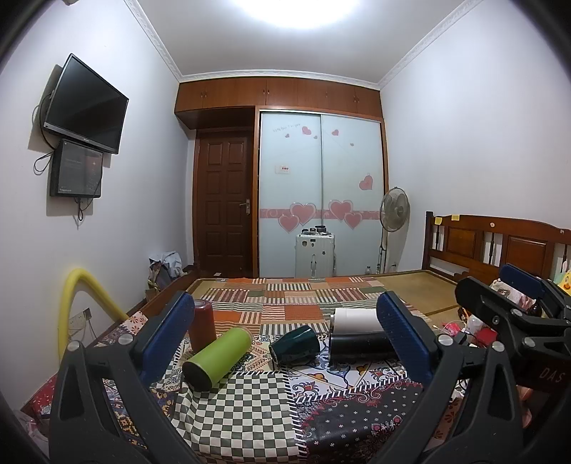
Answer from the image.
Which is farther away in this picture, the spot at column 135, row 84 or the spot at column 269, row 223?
The spot at column 269, row 223
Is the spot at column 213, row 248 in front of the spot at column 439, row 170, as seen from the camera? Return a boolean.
False
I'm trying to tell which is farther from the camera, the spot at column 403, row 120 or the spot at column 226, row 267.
The spot at column 226, row 267
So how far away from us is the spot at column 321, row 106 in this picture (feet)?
7.3 feet
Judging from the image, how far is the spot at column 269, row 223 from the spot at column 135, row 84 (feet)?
6.4 feet
